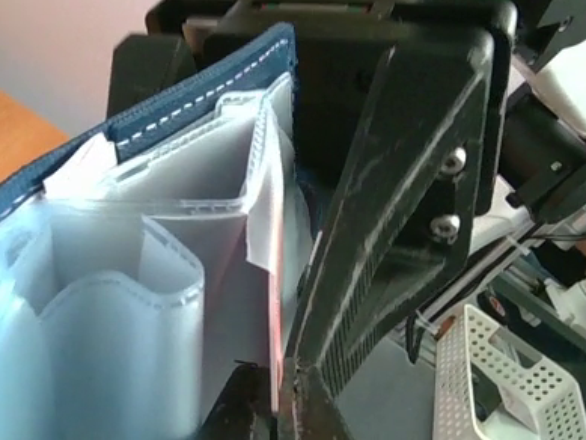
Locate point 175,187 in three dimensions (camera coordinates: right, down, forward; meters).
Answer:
(-0.020, -0.006, 0.101)

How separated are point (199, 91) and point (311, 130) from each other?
5.4 centimetres

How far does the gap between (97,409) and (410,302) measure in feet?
0.262

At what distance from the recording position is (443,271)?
0.488 feet

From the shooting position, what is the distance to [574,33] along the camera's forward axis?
24.0 centimetres

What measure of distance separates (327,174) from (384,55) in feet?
0.138

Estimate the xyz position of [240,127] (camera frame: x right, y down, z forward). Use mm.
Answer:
(-10, -17, 108)

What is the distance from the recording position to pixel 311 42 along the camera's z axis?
0.446 feet

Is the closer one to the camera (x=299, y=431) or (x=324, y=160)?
(x=299, y=431)

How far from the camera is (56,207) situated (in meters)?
0.082

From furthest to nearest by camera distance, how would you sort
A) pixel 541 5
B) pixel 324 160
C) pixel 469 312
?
1. pixel 469 312
2. pixel 541 5
3. pixel 324 160

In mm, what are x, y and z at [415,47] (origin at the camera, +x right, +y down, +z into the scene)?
(26, -37, 126)

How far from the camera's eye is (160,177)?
0.317ft

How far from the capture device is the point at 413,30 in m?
0.134

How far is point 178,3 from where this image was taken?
0.164m

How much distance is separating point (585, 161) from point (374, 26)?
0.360 metres

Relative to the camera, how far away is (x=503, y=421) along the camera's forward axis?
877 mm

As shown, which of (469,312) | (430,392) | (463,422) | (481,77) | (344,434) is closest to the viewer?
(344,434)

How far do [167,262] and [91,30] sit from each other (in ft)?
2.337

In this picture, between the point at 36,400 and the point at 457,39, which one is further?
the point at 457,39

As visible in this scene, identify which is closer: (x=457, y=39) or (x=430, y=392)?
(x=457, y=39)

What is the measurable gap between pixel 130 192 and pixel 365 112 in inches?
2.10

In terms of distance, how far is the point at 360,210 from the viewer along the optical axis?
0.112 m
